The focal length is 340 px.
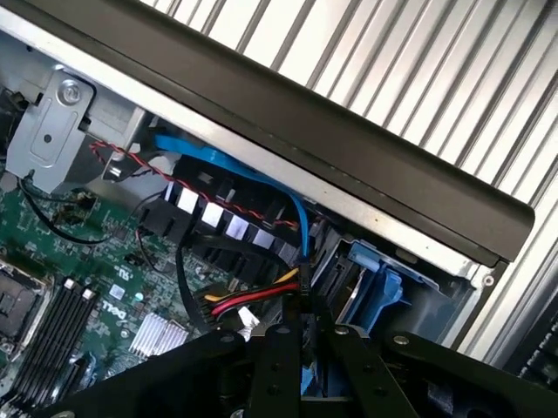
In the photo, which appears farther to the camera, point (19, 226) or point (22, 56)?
point (19, 226)

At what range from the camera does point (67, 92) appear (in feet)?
0.820

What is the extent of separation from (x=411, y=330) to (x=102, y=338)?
29.7cm

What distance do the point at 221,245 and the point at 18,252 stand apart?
0.245 meters

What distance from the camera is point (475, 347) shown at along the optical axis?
34.4 cm

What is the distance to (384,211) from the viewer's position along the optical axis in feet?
0.553

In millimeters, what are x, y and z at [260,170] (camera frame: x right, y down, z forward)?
(-9, -21, 172)

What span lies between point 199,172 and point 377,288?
14.5cm

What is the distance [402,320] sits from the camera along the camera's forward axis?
22.2cm

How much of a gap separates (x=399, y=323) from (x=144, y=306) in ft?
0.800

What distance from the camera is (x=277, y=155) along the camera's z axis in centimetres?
17.1

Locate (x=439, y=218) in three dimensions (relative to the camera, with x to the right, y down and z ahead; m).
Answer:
(0.078, 0.003, 0.165)

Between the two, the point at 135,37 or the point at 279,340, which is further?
the point at 135,37

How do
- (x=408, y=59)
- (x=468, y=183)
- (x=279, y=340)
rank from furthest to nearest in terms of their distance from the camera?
1. (x=408, y=59)
2. (x=468, y=183)
3. (x=279, y=340)

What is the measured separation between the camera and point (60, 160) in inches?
9.92

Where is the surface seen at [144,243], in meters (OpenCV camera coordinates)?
(-0.133, 0.030, 0.337)

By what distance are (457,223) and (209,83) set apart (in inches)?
5.49

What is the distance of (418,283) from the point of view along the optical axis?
0.216 m

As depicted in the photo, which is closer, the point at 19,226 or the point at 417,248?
the point at 417,248

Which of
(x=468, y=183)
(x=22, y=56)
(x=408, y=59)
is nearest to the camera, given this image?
(x=468, y=183)

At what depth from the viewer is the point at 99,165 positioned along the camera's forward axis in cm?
28.2

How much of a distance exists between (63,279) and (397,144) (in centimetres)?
32.4

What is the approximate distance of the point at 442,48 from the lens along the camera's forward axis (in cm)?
32.8
